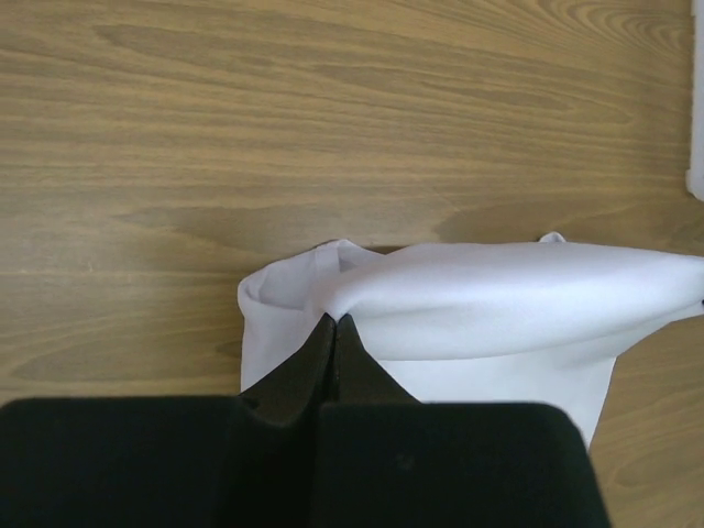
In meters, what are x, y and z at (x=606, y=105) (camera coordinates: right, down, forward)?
(0.205, -0.133, 0.346)

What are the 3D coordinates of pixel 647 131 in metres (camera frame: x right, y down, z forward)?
(0.251, -0.118, 0.366)

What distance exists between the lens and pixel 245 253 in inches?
9.66

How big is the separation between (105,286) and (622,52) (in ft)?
1.370

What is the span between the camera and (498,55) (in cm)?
30.5

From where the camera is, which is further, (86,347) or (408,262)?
(86,347)

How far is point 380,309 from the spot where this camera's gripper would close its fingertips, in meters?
0.020

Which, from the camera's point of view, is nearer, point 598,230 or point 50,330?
point 50,330

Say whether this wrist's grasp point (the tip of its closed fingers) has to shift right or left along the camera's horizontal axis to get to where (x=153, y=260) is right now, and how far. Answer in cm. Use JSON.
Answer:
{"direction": "left", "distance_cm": 10.1}

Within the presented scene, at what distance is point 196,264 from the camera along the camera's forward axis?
23.6 cm

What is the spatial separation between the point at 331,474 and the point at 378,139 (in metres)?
0.262

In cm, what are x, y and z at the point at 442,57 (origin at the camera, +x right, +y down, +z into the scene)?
(5.9, -14.3, 28.9)

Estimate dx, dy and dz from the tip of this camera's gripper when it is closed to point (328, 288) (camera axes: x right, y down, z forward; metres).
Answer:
(-0.004, -0.011, 0.013)

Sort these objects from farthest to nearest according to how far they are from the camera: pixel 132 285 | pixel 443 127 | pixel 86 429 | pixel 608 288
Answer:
pixel 443 127 → pixel 132 285 → pixel 608 288 → pixel 86 429

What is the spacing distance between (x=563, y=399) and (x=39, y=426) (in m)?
0.363

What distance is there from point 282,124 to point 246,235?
68 mm

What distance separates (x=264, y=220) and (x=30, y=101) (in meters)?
0.125

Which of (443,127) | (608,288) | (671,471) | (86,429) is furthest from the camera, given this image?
(671,471)

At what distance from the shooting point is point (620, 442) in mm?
367

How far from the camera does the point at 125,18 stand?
219 mm

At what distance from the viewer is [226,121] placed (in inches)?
9.40

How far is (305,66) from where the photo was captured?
10.00 inches

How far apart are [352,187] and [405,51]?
98mm

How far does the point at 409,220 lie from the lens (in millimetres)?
283

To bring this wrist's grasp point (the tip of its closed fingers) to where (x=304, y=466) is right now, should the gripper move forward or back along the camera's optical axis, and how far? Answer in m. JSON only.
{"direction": "back", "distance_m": 0.098}

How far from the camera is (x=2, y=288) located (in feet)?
0.669

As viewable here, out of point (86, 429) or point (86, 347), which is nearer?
point (86, 429)
